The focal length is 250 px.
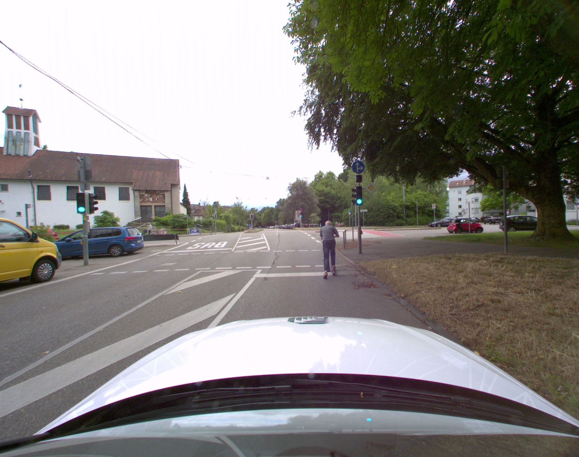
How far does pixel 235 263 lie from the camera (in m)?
9.75

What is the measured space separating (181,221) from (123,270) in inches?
1112

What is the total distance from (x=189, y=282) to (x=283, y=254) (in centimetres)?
596

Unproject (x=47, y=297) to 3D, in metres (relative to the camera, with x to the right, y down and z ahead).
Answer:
(-5.41, 1.54, 5.99)

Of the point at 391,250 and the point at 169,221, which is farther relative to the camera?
the point at 169,221

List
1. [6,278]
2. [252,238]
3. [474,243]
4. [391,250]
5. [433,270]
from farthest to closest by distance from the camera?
[252,238] → [474,243] → [391,250] → [6,278] → [433,270]

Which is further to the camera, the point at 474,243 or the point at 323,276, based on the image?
the point at 474,243

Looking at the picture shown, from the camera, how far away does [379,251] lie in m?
11.5

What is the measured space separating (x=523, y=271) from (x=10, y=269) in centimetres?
1228

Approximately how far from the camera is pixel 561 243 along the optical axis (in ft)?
30.1

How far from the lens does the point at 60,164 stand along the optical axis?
42303mm

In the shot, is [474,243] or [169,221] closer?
[474,243]

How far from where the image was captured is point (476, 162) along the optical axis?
11229mm

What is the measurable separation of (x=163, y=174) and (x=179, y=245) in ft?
109

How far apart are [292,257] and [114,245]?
9.83 metres

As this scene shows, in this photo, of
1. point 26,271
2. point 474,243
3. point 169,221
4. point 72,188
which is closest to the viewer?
point 26,271

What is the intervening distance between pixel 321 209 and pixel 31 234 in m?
57.7

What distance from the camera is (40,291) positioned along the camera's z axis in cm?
672

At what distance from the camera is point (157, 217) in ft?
125

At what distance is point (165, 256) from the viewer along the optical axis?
12.7m

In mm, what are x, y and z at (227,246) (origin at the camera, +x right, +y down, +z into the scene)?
(-4076, 1163, 17057)

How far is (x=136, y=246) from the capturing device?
14.4 metres

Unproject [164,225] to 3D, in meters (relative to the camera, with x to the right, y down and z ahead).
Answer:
(-18.45, -0.46, 38.13)
